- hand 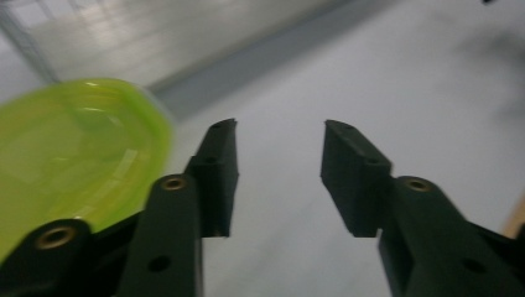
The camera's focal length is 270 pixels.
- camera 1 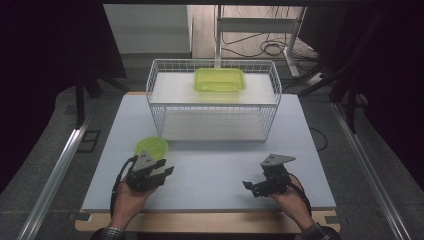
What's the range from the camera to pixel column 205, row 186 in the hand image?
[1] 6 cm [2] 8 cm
2
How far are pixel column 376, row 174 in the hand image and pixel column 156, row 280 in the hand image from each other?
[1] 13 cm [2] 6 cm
2
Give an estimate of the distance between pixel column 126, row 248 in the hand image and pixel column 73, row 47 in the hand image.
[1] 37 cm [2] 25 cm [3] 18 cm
2
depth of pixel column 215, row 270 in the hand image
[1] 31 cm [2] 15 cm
2
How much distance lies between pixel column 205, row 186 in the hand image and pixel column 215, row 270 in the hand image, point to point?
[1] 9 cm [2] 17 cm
1
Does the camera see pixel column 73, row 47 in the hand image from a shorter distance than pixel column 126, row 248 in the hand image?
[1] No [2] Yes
1
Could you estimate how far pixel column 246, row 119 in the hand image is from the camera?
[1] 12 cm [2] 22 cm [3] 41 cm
2
